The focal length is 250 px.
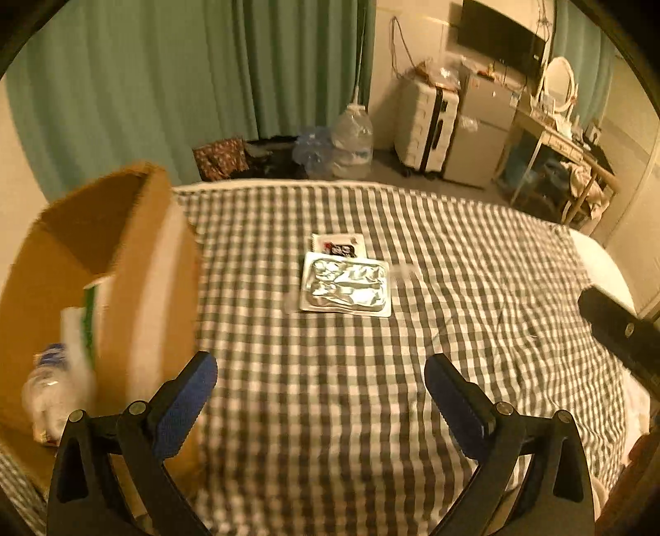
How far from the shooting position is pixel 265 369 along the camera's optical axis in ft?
0.710

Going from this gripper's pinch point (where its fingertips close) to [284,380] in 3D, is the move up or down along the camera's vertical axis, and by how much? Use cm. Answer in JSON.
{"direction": "down", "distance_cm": 5.3}

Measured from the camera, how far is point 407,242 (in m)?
0.299

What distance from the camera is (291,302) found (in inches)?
10.04

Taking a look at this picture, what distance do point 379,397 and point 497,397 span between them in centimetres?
12.8

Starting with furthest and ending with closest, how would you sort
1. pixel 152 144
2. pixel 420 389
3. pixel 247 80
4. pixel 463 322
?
pixel 247 80 > pixel 152 144 > pixel 463 322 > pixel 420 389

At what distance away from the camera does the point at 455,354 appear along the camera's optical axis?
22.1cm

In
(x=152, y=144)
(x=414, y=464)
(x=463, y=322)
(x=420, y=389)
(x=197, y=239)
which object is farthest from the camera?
(x=152, y=144)

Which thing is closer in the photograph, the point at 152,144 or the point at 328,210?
the point at 328,210

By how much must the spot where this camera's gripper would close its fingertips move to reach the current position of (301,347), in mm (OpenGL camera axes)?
(-19, -27, -100)

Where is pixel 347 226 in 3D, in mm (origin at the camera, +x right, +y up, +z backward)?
(31, 67, -305)

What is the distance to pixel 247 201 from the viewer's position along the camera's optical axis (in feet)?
1.066

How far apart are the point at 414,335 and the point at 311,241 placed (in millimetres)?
154

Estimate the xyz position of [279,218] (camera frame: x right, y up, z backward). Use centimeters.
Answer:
(-5.4, 8.1, -31.4)

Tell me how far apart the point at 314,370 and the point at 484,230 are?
309 mm

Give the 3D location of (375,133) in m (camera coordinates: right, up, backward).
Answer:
(0.389, 1.080, -1.592)

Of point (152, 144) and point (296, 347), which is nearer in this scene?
point (296, 347)

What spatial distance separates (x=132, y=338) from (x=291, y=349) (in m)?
0.142

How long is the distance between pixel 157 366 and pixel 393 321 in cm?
21.5

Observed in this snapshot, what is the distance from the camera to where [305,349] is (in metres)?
0.229

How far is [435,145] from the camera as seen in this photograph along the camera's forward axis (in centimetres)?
126.8

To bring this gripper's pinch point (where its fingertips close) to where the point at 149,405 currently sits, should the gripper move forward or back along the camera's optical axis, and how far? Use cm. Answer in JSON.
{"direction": "back", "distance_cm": 7.0}

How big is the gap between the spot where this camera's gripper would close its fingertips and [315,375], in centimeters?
9.8

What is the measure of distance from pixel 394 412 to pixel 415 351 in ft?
0.204

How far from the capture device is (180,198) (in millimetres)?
328

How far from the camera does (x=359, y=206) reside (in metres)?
0.321

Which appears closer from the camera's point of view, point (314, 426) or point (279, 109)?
point (314, 426)
